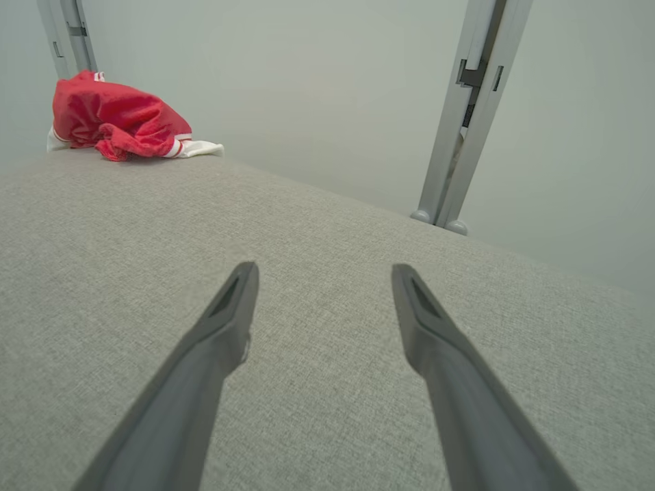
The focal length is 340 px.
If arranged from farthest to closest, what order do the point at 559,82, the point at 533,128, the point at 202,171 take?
the point at 533,128 → the point at 559,82 → the point at 202,171

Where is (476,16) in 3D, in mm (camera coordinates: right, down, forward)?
(216, -333, 489)

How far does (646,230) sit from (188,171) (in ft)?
2.184

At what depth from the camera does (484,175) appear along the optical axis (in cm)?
58.6

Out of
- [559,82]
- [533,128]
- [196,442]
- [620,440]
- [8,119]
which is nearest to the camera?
[196,442]

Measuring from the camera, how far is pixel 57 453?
152 millimetres

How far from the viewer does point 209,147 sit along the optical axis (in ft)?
1.700

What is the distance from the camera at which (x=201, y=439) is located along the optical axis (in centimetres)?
6.4

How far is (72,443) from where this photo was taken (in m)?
0.156

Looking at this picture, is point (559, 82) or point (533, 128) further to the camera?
point (533, 128)

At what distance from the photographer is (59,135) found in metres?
0.485

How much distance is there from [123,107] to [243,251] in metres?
0.319

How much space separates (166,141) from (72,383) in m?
0.358

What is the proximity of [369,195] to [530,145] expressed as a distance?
292mm

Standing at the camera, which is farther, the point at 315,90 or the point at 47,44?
the point at 47,44

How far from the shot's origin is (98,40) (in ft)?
2.849

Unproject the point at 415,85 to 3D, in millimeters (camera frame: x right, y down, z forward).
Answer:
(148, -269, 568)

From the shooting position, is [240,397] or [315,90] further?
[315,90]

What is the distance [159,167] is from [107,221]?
0.144 metres

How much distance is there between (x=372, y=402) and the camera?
0.184 meters

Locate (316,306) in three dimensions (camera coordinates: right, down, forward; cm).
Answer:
(-0.8, 4.3, 23.9)

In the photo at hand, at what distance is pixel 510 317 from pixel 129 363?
0.256 m

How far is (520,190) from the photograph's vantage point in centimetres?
57.0
